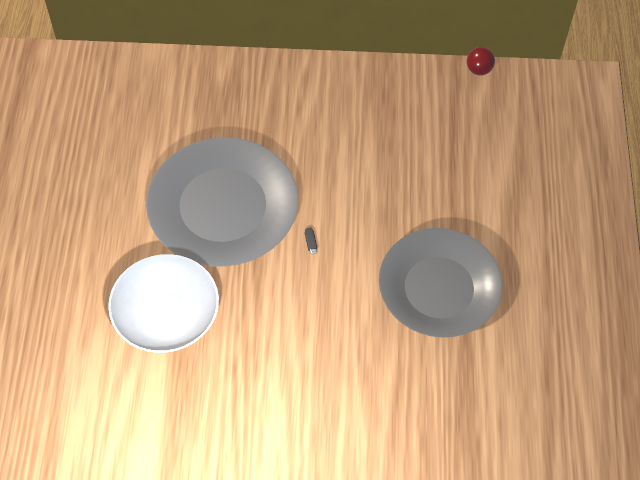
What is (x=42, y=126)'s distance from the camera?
1.695 metres

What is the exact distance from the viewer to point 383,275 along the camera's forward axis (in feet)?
5.098

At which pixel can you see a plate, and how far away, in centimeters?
[222,201], 162.8 centimeters

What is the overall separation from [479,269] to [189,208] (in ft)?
1.358

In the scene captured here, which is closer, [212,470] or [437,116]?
[212,470]

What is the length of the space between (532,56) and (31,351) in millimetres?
1236

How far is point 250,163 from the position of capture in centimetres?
165.4

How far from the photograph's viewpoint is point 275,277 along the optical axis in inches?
61.93

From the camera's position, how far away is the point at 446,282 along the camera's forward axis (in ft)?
5.141

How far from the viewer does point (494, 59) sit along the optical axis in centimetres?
172.6

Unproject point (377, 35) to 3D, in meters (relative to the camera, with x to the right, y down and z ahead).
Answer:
(0.113, -0.403, 2.264)

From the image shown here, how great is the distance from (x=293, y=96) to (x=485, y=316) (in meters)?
0.456

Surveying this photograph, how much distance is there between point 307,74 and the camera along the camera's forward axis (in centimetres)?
174.7

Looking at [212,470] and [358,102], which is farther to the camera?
[358,102]

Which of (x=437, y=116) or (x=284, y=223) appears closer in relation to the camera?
(x=284, y=223)

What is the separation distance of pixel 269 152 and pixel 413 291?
296mm

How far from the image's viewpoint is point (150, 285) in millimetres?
1558

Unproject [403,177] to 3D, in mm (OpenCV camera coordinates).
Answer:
(120, -90, 1656)
